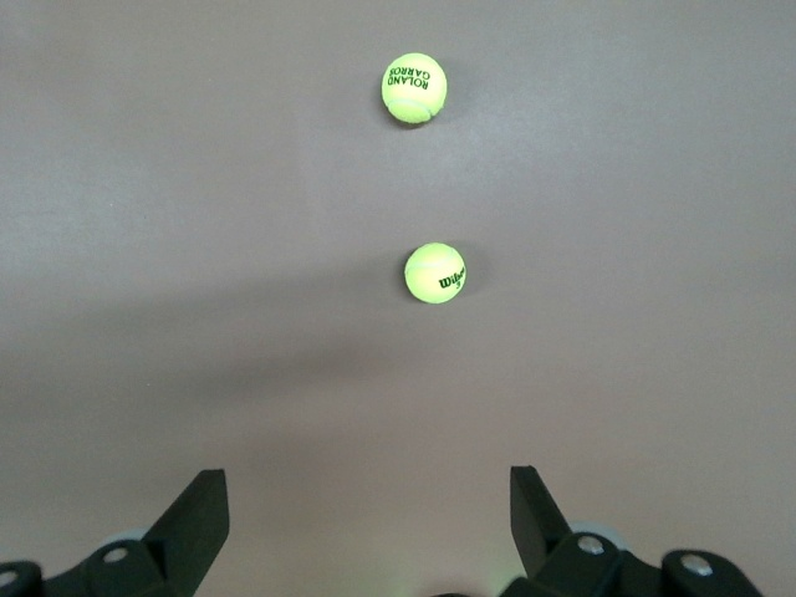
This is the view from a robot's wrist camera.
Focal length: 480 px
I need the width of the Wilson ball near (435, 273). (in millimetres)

~67 mm.

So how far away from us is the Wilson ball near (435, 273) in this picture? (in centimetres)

~52 cm.

